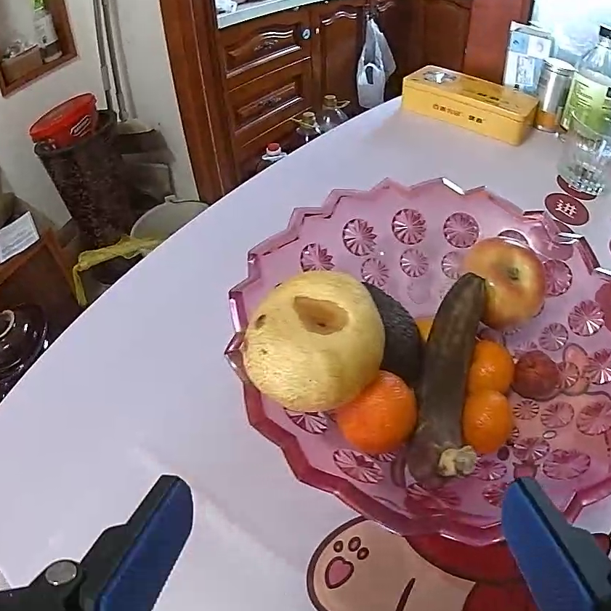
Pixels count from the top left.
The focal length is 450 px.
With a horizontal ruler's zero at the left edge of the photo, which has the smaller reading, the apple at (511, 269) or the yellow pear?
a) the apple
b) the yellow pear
b) the yellow pear
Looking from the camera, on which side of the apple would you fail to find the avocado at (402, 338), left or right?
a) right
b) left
a) right
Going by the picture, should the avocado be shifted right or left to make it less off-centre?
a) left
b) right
a) left
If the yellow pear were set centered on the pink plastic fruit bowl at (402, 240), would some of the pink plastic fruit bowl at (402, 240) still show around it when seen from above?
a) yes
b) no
a) yes
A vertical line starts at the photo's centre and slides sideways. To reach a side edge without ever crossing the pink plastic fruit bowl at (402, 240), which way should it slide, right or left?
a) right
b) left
b) left
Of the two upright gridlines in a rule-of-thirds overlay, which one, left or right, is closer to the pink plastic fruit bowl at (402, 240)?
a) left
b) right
b) right
